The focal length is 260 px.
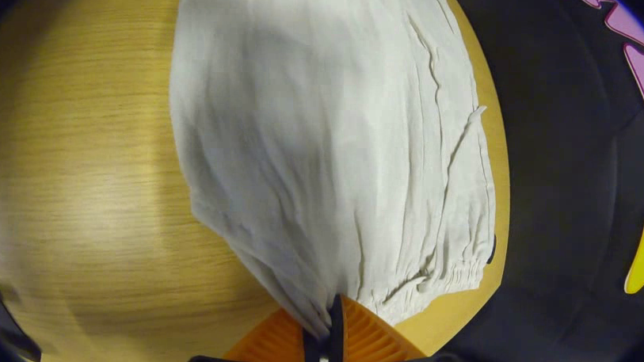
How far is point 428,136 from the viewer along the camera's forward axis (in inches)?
8.18

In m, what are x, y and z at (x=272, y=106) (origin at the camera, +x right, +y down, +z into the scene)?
(-0.027, -0.046, 0.130)

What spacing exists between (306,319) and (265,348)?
1.15 inches

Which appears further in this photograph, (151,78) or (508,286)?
(508,286)

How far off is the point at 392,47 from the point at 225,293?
247 millimetres

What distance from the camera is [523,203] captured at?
37.5 centimetres

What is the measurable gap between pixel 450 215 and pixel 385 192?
0.328 ft

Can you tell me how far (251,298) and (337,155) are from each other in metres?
0.109

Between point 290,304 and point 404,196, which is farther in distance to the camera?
point 404,196

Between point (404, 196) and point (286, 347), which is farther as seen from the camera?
point (404, 196)

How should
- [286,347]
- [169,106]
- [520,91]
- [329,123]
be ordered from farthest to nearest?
[520,91] > [329,123] > [169,106] > [286,347]

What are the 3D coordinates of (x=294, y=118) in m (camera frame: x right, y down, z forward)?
(-0.015, -0.040, 0.136)

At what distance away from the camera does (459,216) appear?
9.19 inches

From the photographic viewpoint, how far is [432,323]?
237mm

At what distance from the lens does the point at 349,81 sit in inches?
6.41

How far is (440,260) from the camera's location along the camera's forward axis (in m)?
0.209

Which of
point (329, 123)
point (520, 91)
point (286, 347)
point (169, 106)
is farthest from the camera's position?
point (520, 91)

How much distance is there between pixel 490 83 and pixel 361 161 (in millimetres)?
423

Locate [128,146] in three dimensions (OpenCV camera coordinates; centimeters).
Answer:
(-9.2, -2.0, 9.4)

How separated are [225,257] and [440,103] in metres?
0.242

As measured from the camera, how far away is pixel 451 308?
262 mm

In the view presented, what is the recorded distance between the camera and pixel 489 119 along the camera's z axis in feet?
1.111

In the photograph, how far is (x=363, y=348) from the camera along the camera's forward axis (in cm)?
7.9
